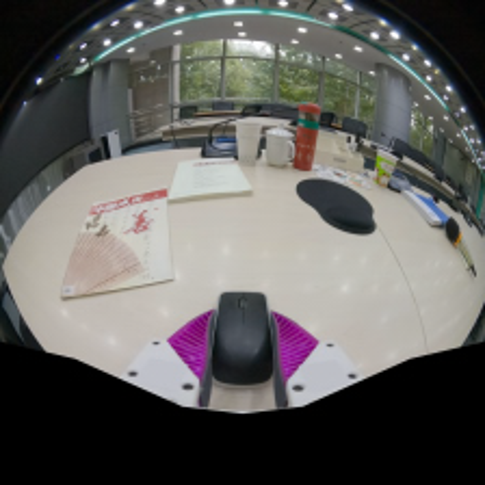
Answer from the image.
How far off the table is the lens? 196mm
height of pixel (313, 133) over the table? 128mm
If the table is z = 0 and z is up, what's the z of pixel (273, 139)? 93mm
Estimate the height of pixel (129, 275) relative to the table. 0mm
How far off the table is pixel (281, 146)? 72mm
